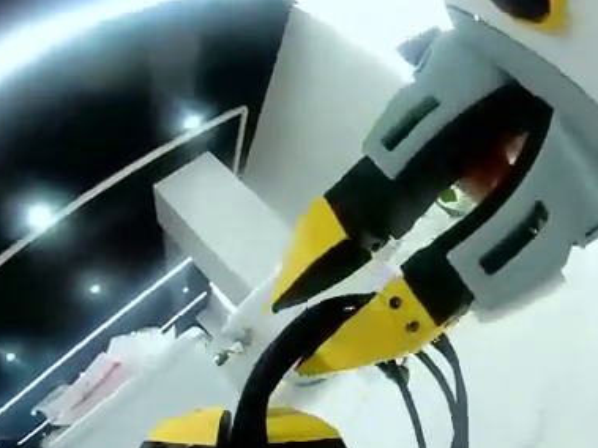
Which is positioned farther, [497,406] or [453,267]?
[497,406]

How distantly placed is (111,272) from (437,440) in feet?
11.979

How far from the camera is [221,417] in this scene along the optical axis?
0.092 meters

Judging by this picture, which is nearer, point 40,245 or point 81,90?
point 81,90

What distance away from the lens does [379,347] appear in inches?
5.75

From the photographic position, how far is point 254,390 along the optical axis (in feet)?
0.323

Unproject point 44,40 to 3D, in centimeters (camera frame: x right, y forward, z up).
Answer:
(-131.1, 120.8, 105.6)

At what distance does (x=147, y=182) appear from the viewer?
276.2cm

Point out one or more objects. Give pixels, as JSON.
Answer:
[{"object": "data cable", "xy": [272, 366]}]

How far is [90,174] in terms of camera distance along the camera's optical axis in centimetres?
218.8

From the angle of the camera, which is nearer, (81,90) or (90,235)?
(81,90)

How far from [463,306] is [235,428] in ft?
0.326

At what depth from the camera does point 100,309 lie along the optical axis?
11.195ft

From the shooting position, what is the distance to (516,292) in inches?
4.14

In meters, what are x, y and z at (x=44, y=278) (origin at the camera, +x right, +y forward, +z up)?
(-2.387, 2.454, -0.493)

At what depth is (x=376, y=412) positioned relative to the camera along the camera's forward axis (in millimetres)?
370

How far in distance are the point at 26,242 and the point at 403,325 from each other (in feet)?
9.590
